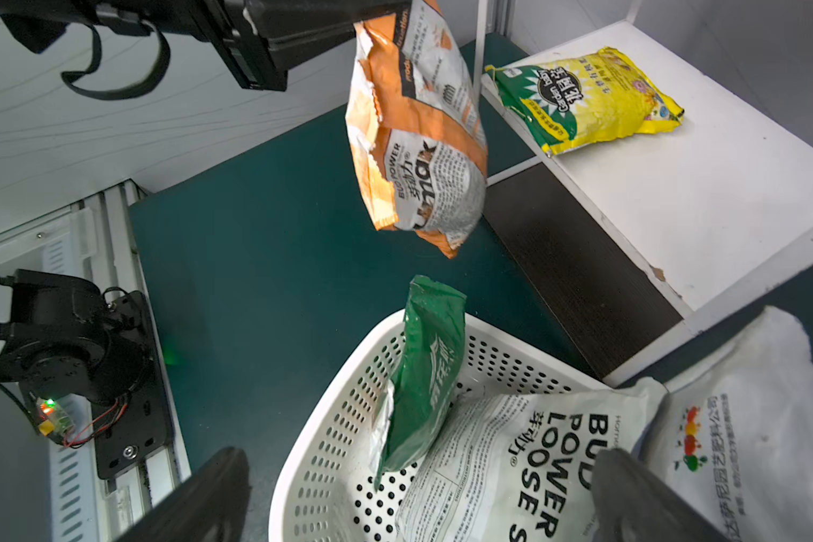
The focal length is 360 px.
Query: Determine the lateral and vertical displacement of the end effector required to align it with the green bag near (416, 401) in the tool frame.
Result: 1 millimeter right and 84 millimeters down
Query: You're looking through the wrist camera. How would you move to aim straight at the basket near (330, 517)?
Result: 77 millimeters left and 254 millimeters down
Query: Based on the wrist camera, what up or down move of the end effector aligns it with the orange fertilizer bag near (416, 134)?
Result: 62 millimeters up
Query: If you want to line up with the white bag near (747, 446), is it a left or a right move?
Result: Right
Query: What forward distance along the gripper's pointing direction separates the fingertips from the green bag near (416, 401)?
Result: About 106 millimeters
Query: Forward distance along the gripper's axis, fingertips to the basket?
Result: About 140 millimeters
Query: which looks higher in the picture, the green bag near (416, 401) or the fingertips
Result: The green bag near (416, 401)
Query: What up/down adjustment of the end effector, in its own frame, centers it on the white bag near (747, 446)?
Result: 52 millimeters down
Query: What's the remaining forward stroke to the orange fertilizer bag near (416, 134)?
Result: About 138 millimeters
